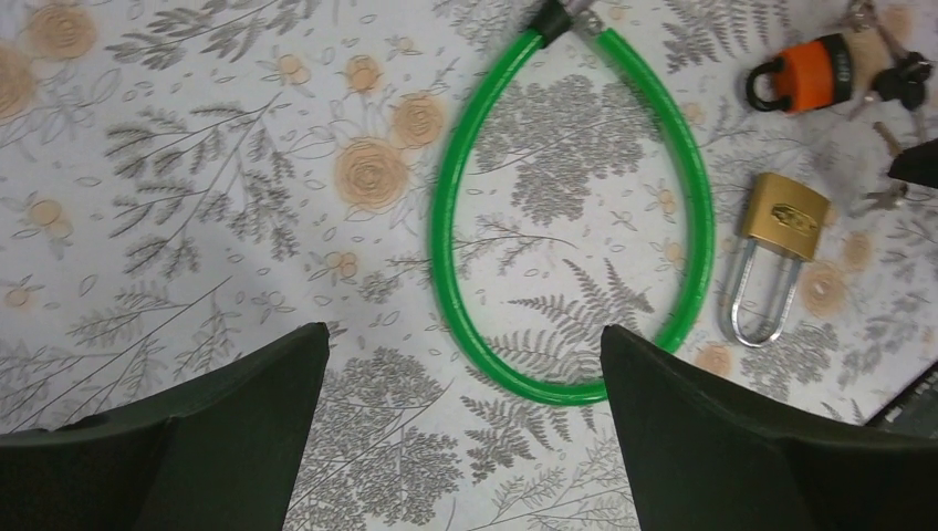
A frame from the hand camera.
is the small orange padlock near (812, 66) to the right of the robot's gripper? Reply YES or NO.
YES
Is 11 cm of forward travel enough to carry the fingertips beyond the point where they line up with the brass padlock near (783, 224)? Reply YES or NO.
NO
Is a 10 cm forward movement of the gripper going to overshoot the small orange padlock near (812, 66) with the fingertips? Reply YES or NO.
NO
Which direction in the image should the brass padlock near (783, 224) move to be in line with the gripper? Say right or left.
left
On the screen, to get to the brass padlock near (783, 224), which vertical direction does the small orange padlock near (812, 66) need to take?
down
